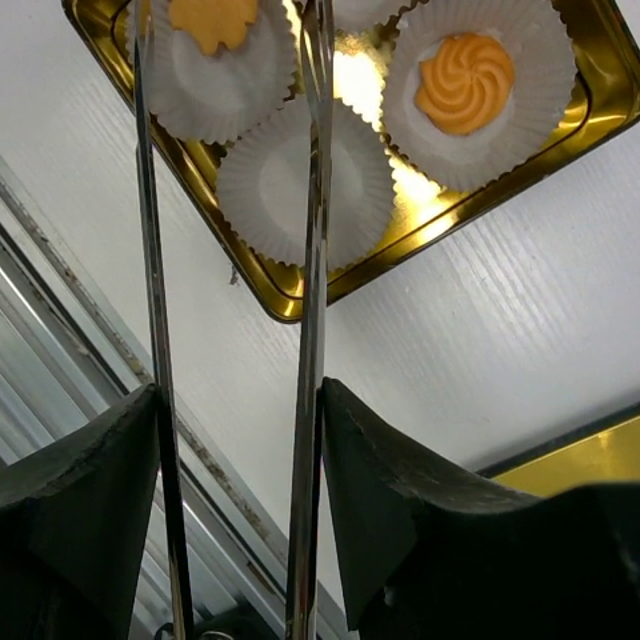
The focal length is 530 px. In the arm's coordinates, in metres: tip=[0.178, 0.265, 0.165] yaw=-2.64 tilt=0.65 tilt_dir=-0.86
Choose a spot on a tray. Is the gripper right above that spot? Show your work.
Tray: at (614, 87)
Going straight down, the gripper lands at: (280, 316)
Offset right in the picture ~ 0.128 m
Offset up in the picture ~ 0.092 m
Picture right, in the arm's axes = (cos(yaw), sin(yaw)) = (cos(-2.64), sin(-2.64)) = (-0.877, -0.481)
Picture up, in the arm's axes = (-sin(yaw), cos(yaw)) = (0.481, -0.877)
Move = offset right * picture right + offset up * picture up = 0.128 * (-0.877, -0.481) + 0.092 * (0.481, -0.877) = (-0.068, -0.142) m
Goal = tip + move = (0.178, 0.265) + (-0.068, -0.142) = (0.110, 0.123) m
Distance to move = sqrt((-0.068)**2 + (-0.142)**2) = 0.157 m
Lined up (within 0.02 m)? 0.157 >= 0.02, so no
